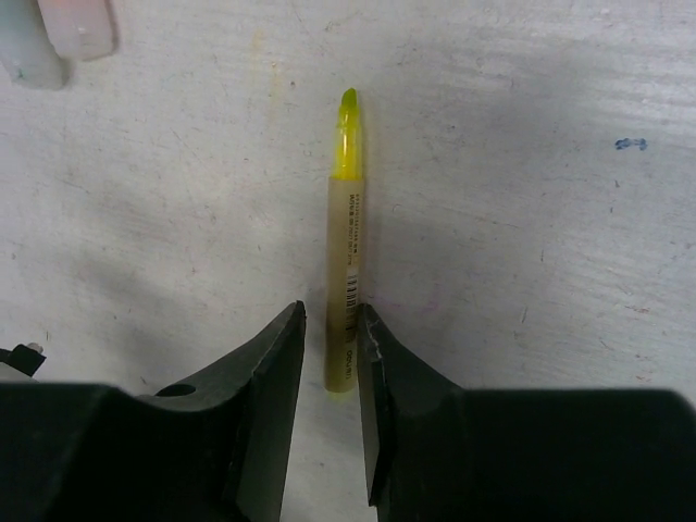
Relative to the camera, point (678,219) is deeper than point (574,460) by 0.077 meters.
The straight-line distance between point (574,460) and point (678,219) is 0.106 meters.
Between the pen at (346,218) and point (575,485), the object deeper in the scene is the pen at (346,218).
